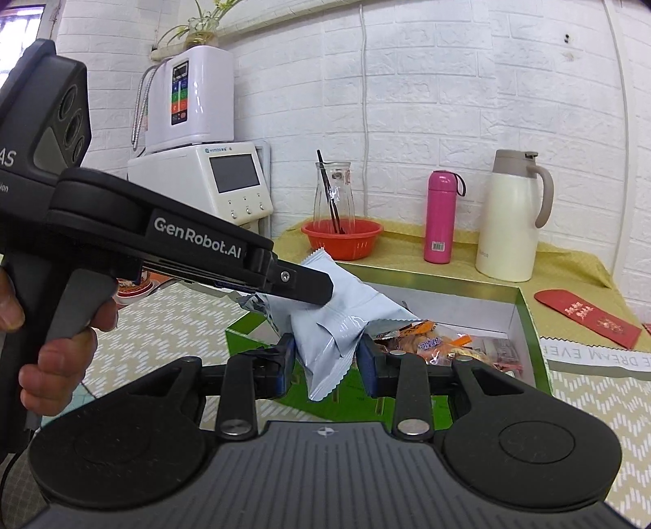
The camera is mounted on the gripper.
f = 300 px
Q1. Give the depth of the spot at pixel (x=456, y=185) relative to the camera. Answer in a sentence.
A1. The range from the camera to the spot at pixel (x=456, y=185) is 58.4 centimetres.

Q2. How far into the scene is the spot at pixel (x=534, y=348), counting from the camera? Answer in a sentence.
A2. The spot at pixel (x=534, y=348) has a depth from the camera of 22.3 centimetres.

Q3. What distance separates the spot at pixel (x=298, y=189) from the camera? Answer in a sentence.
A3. The camera is separated from the spot at pixel (x=298, y=189) by 82.8 centimetres.

